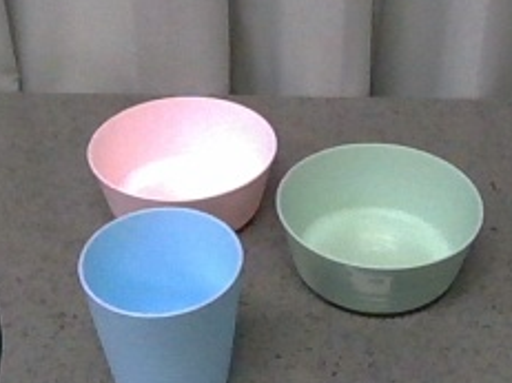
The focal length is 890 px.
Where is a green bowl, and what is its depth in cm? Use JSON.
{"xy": [382, 220], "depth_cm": 56.0}
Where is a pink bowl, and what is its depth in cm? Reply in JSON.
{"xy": [198, 153], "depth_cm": 61.6}
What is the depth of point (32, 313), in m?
0.497
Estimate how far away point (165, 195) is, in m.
0.588
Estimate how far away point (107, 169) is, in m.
0.571
